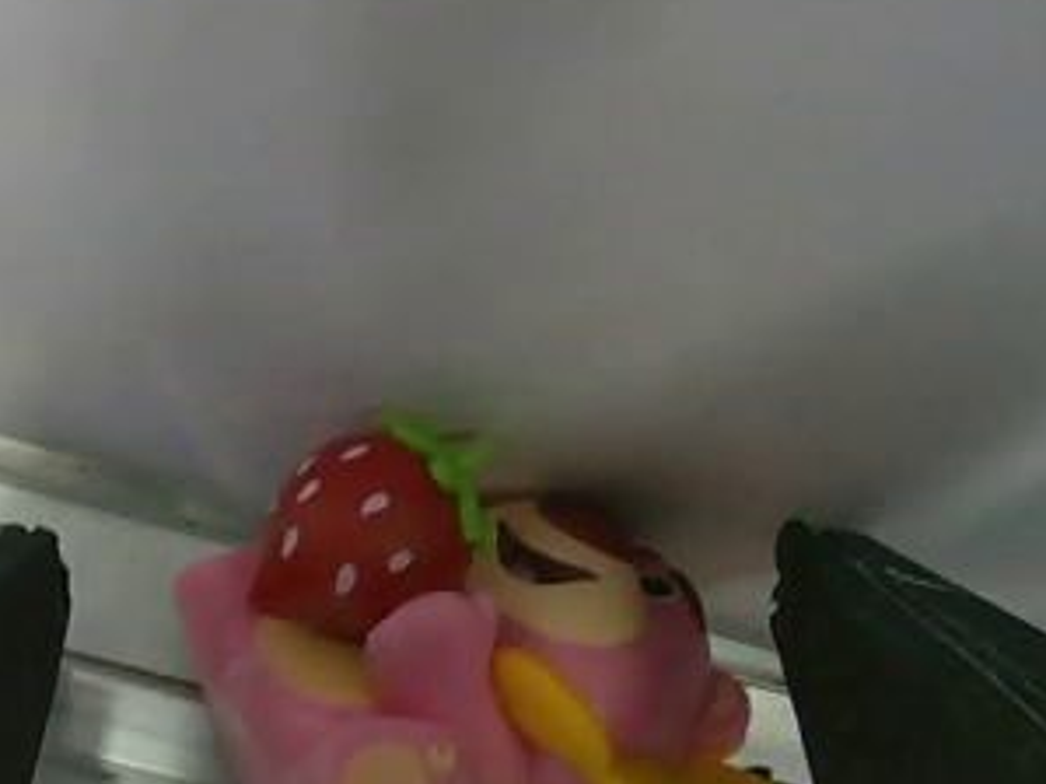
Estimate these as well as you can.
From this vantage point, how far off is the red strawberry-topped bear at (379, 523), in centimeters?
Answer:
Approx. 13.1 cm.
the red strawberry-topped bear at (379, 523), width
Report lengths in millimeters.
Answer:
Approx. 20 mm.
